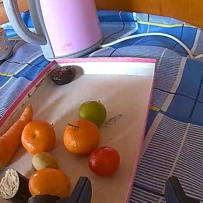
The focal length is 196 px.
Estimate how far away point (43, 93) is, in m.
0.30
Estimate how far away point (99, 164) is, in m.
0.18
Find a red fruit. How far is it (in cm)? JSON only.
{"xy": [104, 160], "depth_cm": 18.1}
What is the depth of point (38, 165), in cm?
18.2
